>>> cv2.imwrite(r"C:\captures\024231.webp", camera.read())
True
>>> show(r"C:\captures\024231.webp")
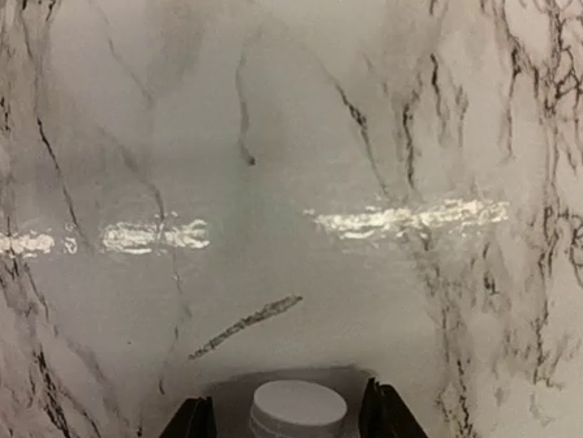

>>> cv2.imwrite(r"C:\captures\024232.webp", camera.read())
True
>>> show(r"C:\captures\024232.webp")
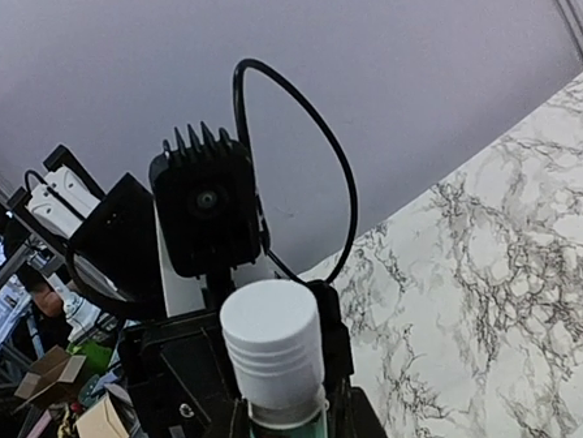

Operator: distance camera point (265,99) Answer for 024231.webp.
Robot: From the lens, point (265,99) is about 0.091 meters away.
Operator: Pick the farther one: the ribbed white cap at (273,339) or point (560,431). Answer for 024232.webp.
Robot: Between point (560,431) and the ribbed white cap at (273,339), the one that lies farther from the camera is point (560,431).
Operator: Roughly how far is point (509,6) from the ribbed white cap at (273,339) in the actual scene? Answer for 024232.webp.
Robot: Going straight from point (509,6) to the ribbed white cap at (273,339) covers 0.759 meters.
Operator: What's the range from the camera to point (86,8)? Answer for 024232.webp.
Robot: The range from the camera to point (86,8) is 0.611 meters.
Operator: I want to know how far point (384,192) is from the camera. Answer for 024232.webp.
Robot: In camera coordinates, point (384,192) has a depth of 0.789 meters.
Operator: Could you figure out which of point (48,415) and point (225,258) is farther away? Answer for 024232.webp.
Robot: Between point (225,258) and point (48,415), the one that lies farther from the camera is point (48,415).
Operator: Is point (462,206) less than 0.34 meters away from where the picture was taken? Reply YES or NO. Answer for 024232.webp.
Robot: NO
